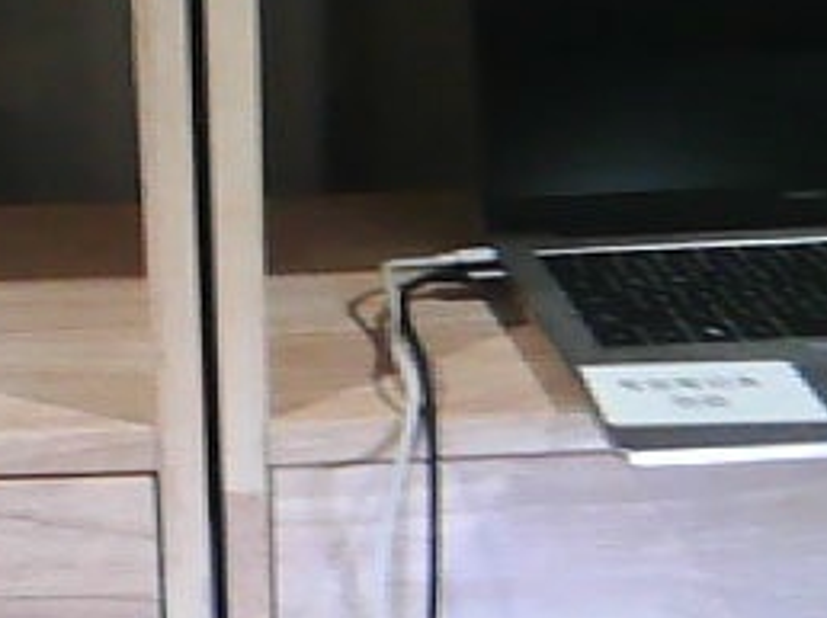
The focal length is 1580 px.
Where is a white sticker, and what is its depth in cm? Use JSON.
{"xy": [636, 392], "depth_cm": 59.6}
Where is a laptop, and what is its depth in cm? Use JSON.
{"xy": [799, 148], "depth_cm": 76.1}
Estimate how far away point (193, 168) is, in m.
0.569
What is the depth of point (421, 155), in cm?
93.2
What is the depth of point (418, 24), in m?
0.903
